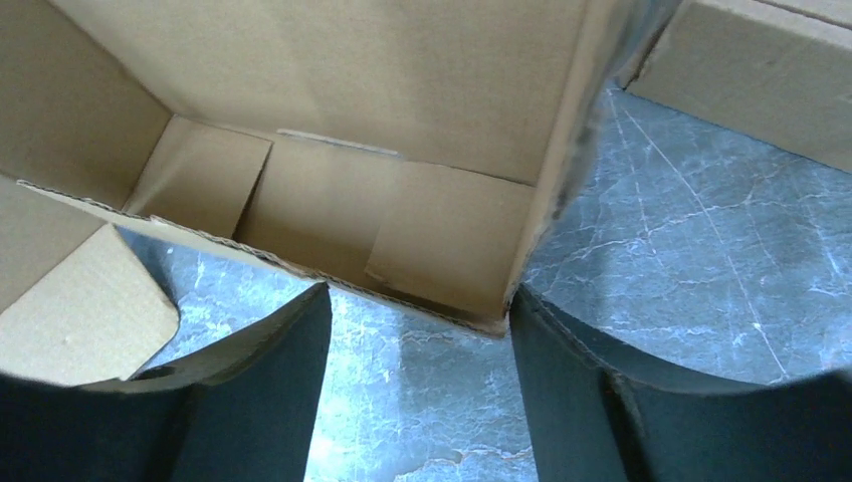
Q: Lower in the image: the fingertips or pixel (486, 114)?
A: The fingertips
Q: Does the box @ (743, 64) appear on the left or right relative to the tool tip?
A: Right
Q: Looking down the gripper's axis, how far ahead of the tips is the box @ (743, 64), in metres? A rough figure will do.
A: Approx. 0.04 metres
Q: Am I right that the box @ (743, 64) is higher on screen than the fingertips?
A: Yes
